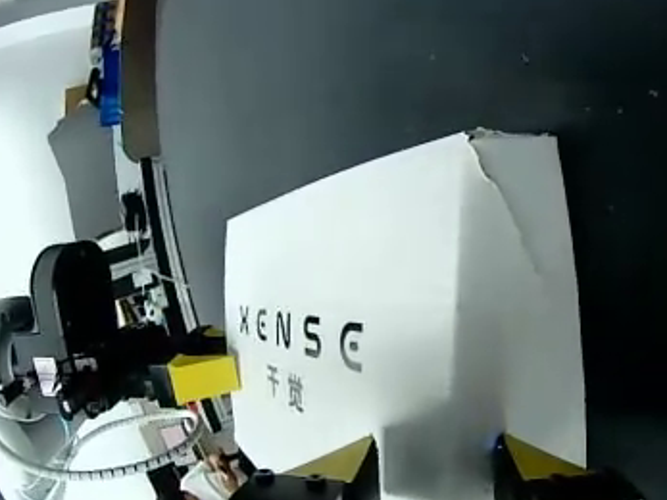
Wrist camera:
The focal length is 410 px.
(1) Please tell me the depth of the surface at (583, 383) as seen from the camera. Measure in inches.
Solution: 4.4 in.
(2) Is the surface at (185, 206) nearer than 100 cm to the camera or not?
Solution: Yes.
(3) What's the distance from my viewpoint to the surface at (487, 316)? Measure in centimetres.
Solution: 9.5 cm.
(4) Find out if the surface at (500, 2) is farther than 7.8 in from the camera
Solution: No.
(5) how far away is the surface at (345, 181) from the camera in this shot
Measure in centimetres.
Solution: 13.8 cm.
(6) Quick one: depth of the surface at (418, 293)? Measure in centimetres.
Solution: 10.2 cm.
